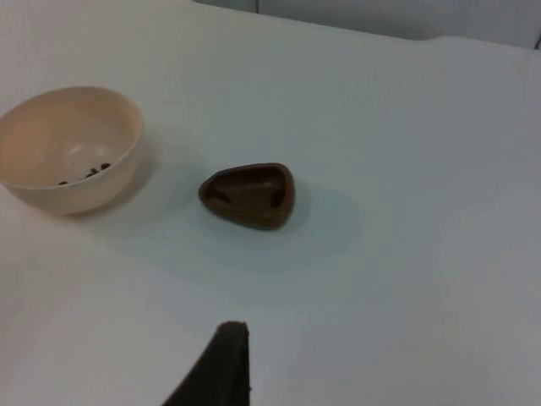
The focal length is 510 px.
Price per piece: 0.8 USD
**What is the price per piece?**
0.8 USD

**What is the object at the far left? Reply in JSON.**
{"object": "bowl"}

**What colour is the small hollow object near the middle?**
dark brown

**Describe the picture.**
A cream bowl with a few small dark bits inside and a small brown hollow object sit on a white surface, with a black gripper tip at the bottom edge.

**In the real world, how long is the object @ (x=254, y=215), in centimetres? Digits only.**
9.4

